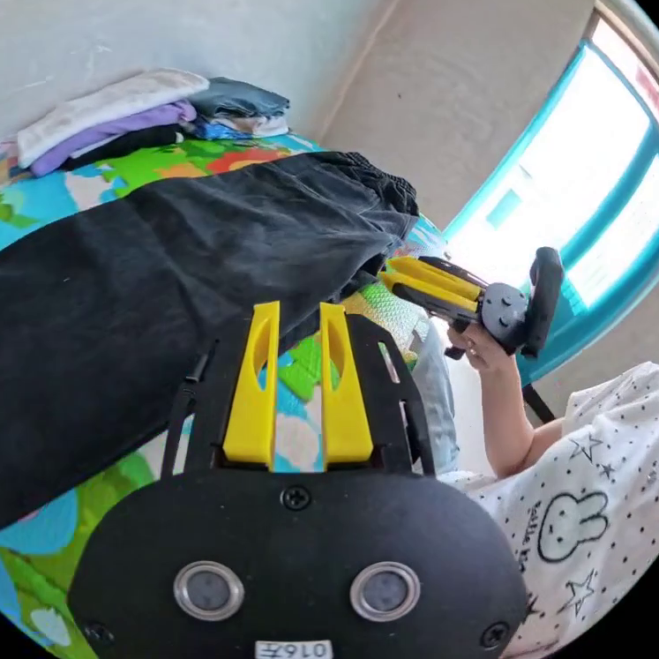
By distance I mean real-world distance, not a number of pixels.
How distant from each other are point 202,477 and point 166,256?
0.28m

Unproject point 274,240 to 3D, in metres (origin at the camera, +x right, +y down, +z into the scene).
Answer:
(-0.076, -0.124, 0.327)

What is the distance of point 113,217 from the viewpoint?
0.23 m

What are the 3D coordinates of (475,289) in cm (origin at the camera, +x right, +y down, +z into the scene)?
(15.4, -3.8, 23.6)

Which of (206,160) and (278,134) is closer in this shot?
(206,160)

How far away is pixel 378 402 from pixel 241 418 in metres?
0.04

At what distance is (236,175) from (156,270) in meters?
0.29

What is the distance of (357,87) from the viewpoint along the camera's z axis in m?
1.25

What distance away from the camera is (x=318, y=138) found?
1.60 meters

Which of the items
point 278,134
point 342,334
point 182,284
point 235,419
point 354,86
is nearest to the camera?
point 235,419

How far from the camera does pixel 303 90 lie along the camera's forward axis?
1.00m

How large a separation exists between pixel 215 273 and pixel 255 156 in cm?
45.6

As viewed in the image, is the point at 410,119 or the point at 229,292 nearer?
the point at 229,292

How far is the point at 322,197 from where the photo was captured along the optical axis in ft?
1.52

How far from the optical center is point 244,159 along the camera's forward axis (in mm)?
484

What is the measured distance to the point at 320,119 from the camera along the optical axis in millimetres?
1399

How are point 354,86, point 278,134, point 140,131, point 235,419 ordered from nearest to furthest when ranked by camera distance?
1. point 235,419
2. point 140,131
3. point 278,134
4. point 354,86

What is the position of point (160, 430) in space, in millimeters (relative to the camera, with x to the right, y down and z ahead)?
(-136, 88, 167)

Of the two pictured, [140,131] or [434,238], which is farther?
[434,238]

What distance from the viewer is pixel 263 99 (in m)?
0.51

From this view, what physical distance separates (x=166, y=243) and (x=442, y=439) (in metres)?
0.60

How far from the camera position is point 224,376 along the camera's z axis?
0.267ft

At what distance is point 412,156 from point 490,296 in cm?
171.5
